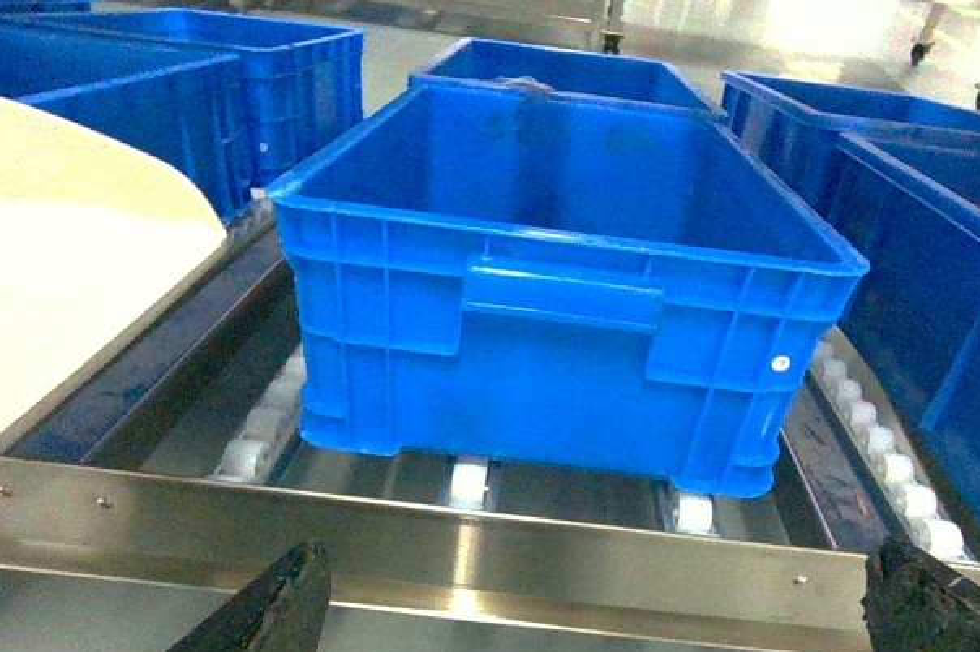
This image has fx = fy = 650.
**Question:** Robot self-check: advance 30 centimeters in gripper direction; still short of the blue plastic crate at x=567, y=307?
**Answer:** Nope.

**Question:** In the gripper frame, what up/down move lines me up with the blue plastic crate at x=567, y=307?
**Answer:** Down: 5.2 centimeters.

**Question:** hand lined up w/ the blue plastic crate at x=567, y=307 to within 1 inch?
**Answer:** Nope.

